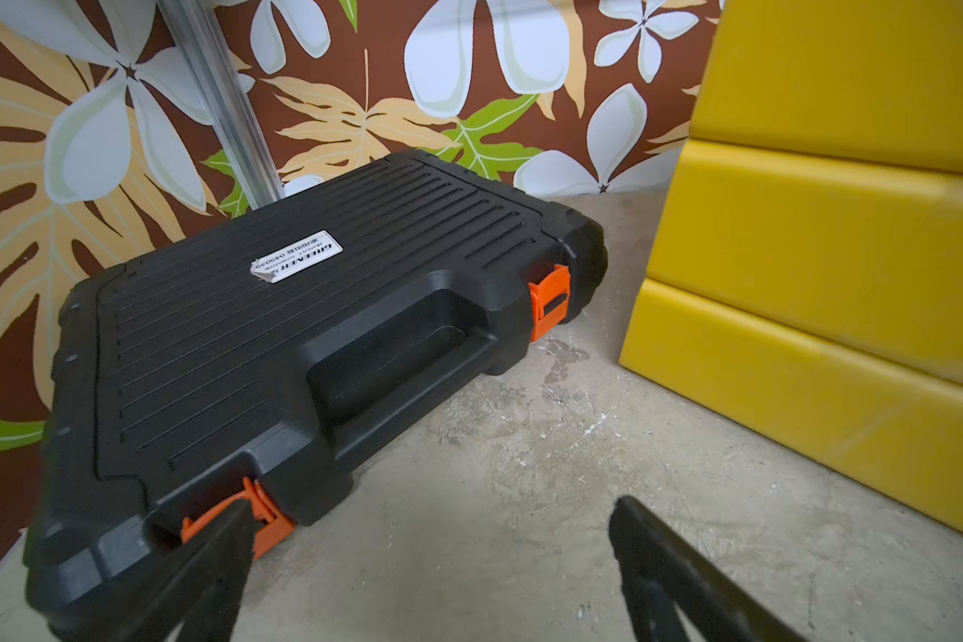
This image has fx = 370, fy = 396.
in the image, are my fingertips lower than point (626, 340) yes
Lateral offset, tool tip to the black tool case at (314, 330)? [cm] left: 7.5 centimetres
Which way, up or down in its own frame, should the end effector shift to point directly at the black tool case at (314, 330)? down
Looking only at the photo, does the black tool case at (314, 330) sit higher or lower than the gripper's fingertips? higher
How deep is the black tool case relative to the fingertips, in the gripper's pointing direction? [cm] 13.2 centimetres
